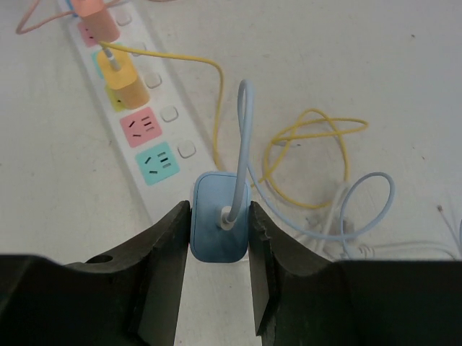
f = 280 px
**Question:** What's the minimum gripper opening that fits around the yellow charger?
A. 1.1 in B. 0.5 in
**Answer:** A

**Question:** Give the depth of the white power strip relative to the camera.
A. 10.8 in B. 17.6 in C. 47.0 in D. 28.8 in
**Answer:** A

